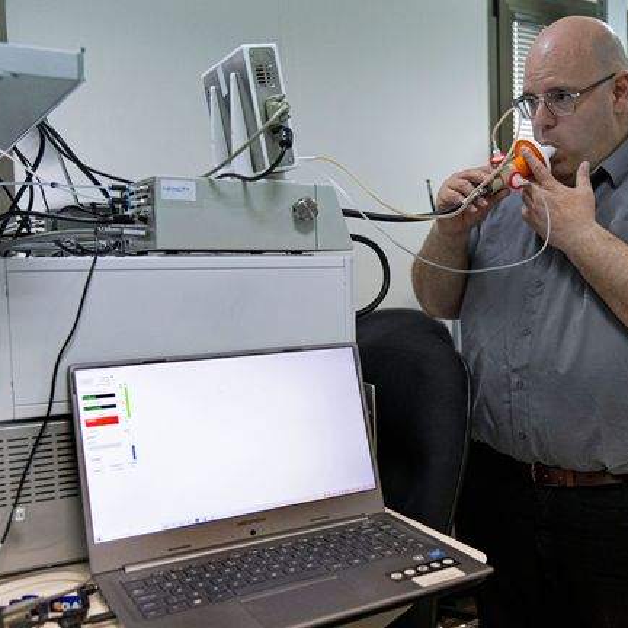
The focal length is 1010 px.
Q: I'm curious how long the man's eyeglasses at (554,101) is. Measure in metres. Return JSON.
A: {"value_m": 0.15}
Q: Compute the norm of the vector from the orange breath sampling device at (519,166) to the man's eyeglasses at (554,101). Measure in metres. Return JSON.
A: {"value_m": 0.12}
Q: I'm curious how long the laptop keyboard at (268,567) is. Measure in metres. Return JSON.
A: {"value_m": 0.34}
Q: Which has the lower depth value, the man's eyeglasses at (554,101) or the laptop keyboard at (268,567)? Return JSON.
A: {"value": "laptop keyboard"}
